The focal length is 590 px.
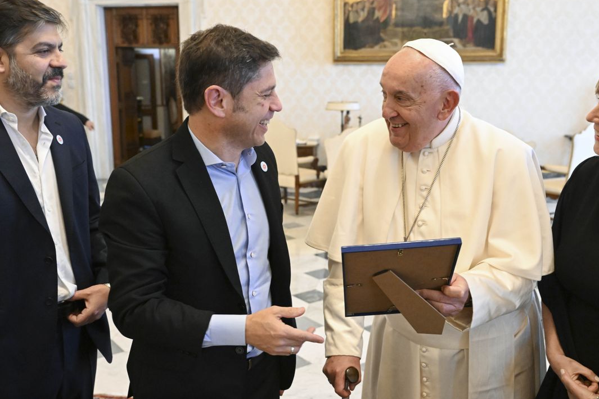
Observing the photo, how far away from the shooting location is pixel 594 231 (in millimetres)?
1821

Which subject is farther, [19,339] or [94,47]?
[94,47]

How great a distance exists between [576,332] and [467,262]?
0.40 meters

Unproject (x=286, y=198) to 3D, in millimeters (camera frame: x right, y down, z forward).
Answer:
(-201, -12, 8977)

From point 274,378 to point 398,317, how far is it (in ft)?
1.59

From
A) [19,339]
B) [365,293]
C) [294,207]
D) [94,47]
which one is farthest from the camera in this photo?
[94,47]

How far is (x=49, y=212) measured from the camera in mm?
2025

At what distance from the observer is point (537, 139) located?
31.0ft

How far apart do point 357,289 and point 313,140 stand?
27.7 feet

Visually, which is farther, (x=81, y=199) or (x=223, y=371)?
(x=81, y=199)

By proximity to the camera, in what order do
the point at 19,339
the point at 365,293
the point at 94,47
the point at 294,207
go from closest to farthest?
the point at 365,293, the point at 19,339, the point at 294,207, the point at 94,47

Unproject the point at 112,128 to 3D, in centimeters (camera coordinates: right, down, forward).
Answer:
(-344, -130, 1101)

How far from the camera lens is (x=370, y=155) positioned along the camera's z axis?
6.76ft

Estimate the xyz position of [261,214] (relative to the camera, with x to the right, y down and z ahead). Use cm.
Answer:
(-11, 4, 179)

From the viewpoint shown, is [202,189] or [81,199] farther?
[81,199]

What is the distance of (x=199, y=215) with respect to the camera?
157 centimetres

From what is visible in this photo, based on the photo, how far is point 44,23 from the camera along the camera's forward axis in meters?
2.01

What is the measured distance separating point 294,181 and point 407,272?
21.6 feet

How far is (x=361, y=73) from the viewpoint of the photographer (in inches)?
386

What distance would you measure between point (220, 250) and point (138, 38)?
387 inches

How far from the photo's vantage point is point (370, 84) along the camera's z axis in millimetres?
9809

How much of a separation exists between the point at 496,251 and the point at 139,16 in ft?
32.5

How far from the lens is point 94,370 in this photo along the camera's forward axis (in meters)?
2.27
